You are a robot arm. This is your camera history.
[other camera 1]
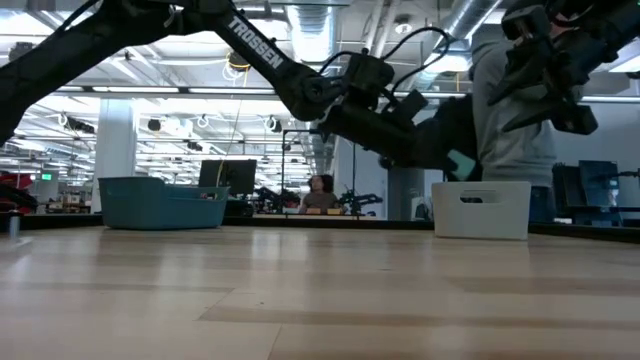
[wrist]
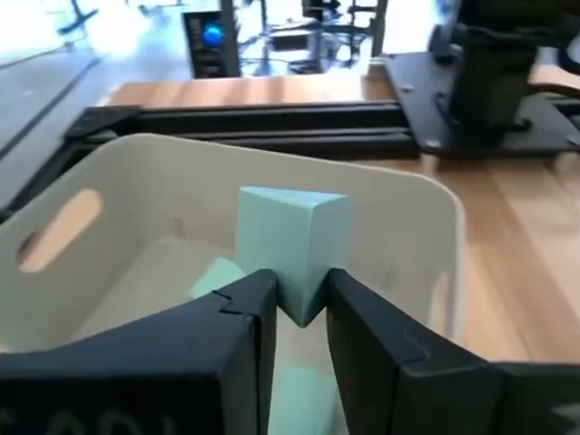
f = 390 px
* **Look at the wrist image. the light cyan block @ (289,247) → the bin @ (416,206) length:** 4.4 inches
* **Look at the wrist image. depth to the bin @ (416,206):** 7.6 inches
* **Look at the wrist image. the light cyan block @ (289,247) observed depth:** 3.9 inches
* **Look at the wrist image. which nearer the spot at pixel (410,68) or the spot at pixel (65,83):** The spot at pixel (410,68)
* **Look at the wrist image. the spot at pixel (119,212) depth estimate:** 9.4 inches
